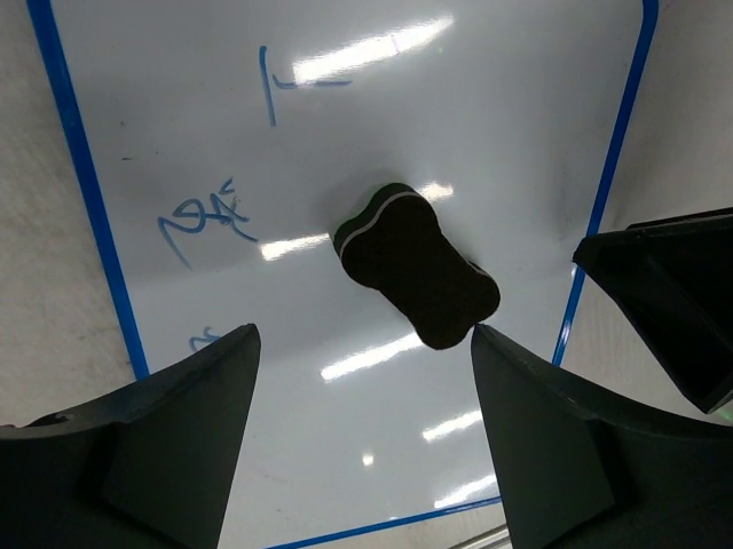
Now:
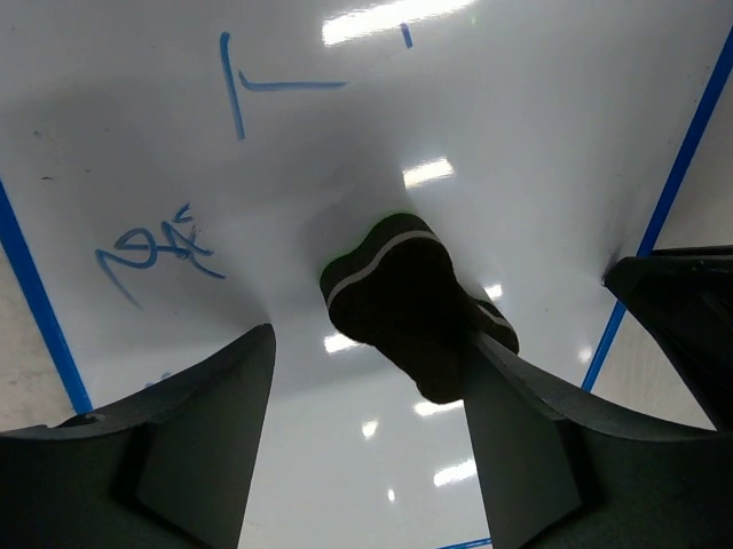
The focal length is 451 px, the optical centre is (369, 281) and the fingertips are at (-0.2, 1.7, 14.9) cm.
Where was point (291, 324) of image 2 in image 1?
[310, 279]
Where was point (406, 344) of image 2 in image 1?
[405, 285]
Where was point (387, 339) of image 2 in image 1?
[389, 283]
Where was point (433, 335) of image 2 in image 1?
[427, 277]
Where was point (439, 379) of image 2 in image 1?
[434, 324]
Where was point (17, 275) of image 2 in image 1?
[97, 242]
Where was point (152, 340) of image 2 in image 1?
[199, 298]
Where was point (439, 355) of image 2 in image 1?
[433, 295]
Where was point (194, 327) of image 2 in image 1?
[231, 285]
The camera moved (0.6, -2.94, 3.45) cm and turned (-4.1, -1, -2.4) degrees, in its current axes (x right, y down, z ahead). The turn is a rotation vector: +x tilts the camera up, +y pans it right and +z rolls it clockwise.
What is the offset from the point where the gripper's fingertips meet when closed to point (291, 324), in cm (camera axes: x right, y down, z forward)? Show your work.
Same point in image 1: (310, 279)
Lens distortion: small
With the camera's turn undone = (310, 279) rotated by (4.1, 1, 2.4) degrees = (319, 244)
Shift in y = 244 - 324 = -80 px
Pixels from centre = 244 - 281 = -37 px
Depth = (focal length · move down - pixels from centre · move ahead) / shift = (451 · (-2.94) - (-37) · 3.45) / (-80) = (-1325.94 - (-127.65)) / (-80) = -1198.29 / (-80) = 15.0 cm
Right of the camera = (x - centre x) · depth / focal length = (291 - 369) · 15.0 / 451 = -2.6 cm
Down from the camera = (y - centre y) · depth / focal length = (324 - 281) · 15.0 / 451 = 1.4 cm
Offset = (right, down, depth) - fingertips = (-2.6, 1.4, 15.0) - (-0.2, 1.7, 14.9) = (-2.4, -0.3, 0.1) cm
Is that point where the fingertips would close? maybe
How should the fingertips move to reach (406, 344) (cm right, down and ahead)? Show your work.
Same point in image 1: (405, 285)
Lens distortion: small
With the camera's turn undone = (405, 285) rotated by (4.1, 1, 2.4) degrees = (413, 254)
Shift in y = 254 - 344 = -90 px
Pixels from centre = 254 - 281 = -27 px
Depth = (focal length · move down - pixels from centre · move ahead) / shift = (451 · (-2.94) - (-27) · 3.45) / (-90) = (-1325.94 - (-93.15)) / (-90) = -1232.79 / (-90) = 13.7 cm
Right of the camera = (x - centre x) · depth / focal length = (406 - 369) · 13.7 / 451 = 1.1 cm
Down from the camera = (y - centre y) · depth / focal length = (344 - 281) · 13.7 / 451 = 1.9 cm
Offset = (right, down, depth) - fingertips = (1.1, 1.9, 13.7) - (-0.2, 1.7, 14.9) = (1.3, 0.2, -1.2) cm
Is that point where the fingertips would close? yes
